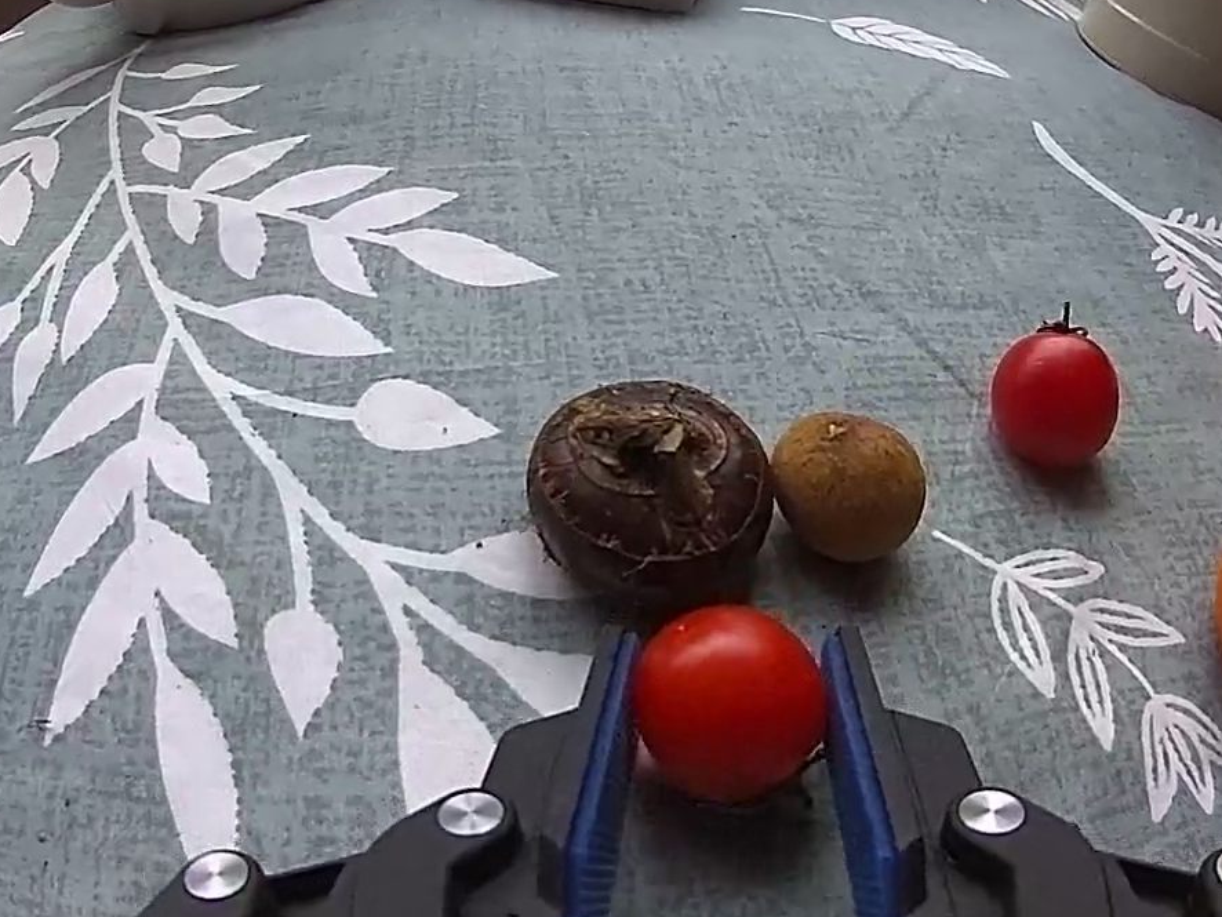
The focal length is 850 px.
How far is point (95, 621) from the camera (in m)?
0.120
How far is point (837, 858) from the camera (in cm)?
11.7
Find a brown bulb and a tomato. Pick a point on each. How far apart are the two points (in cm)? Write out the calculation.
Brown bulb: pixel (651, 490), depth: about 13.2 cm
Tomato: pixel (730, 702), depth: about 10.8 cm
Offset across the image: about 2.9 cm
Depth offset = 13.2 - 10.8 = 2.4 cm
Total distance = sqrt(offset across the image^2 + depth offset^2) = sqrt(2.9^2 + 2.4^2) = 3.8 cm
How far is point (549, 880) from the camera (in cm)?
7.3
